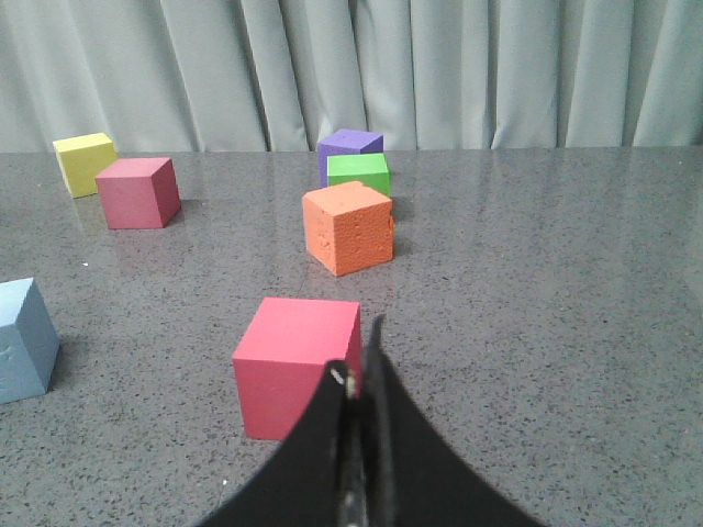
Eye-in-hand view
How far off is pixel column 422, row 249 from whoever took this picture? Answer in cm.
~51.6 centimeters.
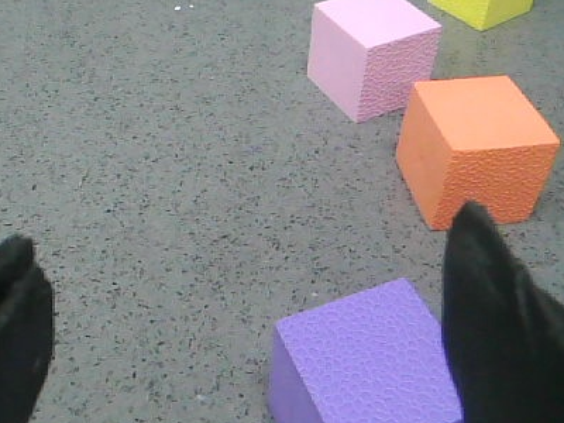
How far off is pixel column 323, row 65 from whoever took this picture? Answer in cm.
~46.9 centimeters.
